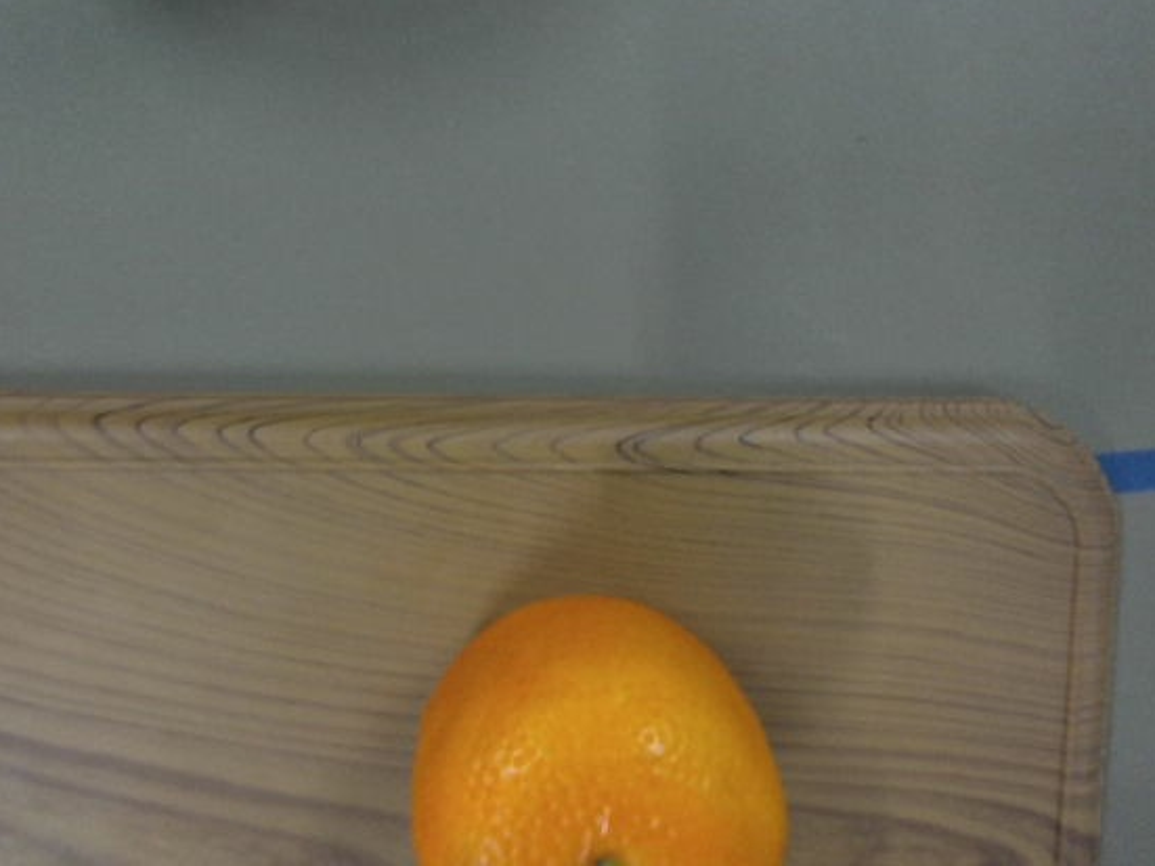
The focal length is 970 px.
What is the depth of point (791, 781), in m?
0.226
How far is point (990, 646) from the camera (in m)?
0.224
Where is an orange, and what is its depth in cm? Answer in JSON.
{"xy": [587, 739], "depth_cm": 17.5}
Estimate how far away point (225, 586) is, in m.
0.221
